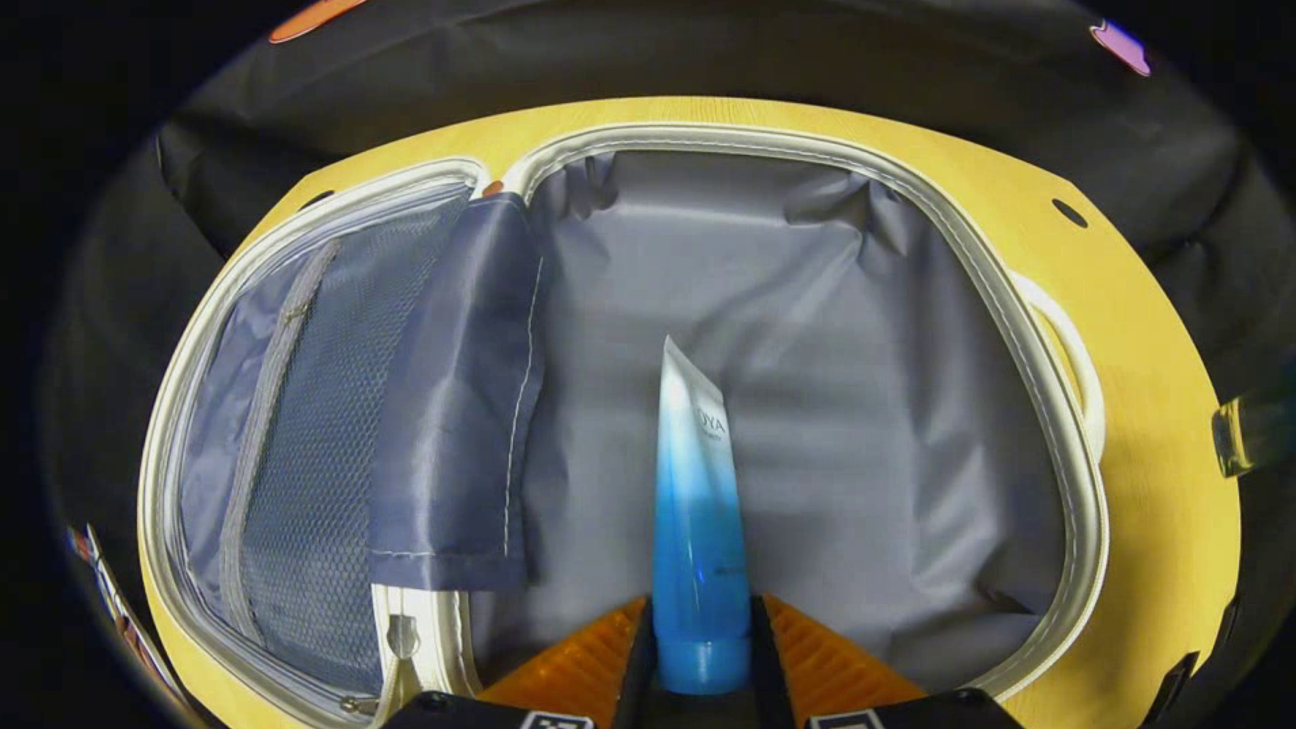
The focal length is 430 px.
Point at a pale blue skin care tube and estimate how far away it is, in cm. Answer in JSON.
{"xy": [698, 573], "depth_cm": 12.2}
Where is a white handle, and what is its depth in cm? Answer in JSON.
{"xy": [1078, 367], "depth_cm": 20.5}
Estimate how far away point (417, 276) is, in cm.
15.4
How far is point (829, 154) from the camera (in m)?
0.17
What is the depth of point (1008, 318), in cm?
14.1
